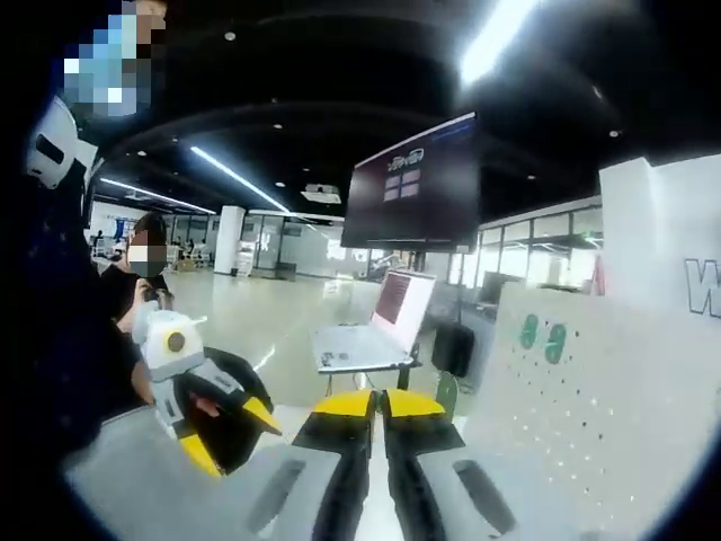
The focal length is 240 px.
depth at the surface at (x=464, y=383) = 2329 millimetres
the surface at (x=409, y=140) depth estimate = 634 millimetres
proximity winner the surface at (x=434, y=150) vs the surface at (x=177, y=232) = the surface at (x=434, y=150)
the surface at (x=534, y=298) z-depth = 251 millimetres
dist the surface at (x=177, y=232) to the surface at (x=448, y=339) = 7683 millimetres
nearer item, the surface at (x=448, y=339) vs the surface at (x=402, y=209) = the surface at (x=402, y=209)
